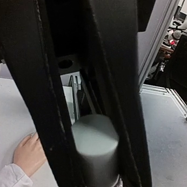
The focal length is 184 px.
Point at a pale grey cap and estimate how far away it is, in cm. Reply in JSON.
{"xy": [95, 150], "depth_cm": 5.6}
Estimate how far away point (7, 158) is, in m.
0.414
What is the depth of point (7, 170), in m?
0.334
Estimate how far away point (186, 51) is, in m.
1.427
